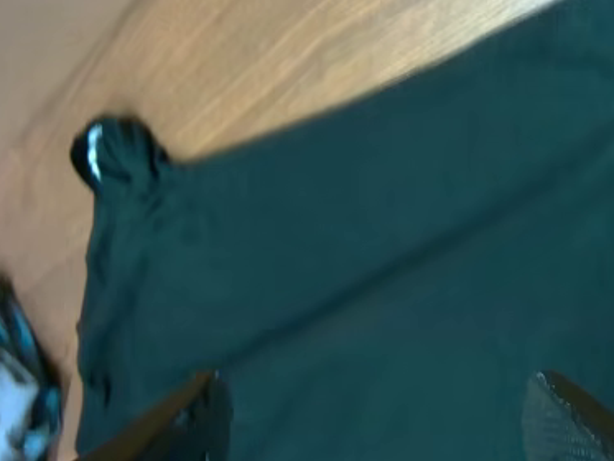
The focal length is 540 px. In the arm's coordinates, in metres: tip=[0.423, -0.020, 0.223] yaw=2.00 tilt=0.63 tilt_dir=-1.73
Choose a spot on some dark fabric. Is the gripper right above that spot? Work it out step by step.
Dark fabric: pixel (463, 237)
Going straight down, the gripper lands at: (599, 232)
Offset right in the picture ≈ -0.080 m
Offset up in the picture ≈ -0.011 m
Picture right, in the arm's axes = (cos(yaw), sin(yaw)) = (cos(2.00), sin(2.00)) = (-0.416, 0.909)
Picture up, in the arm's axes = (-sin(yaw), cos(yaw)) = (-0.909, -0.416)
Move = offset right × picture right + offset up × picture up = -0.080 × (-0.416, 0.909) + (-0.011) × (-0.909, -0.416) = (0.043, -0.068) m
Target = tip + move = (0.423, -0.020) + (0.043, -0.068) = (0.466, -0.088) m
Length of the move = √(0.043² + (-0.068)²) = 0.080 m
Lined up (within 0.02 m)? 0.080 ≥ 0.02, so no
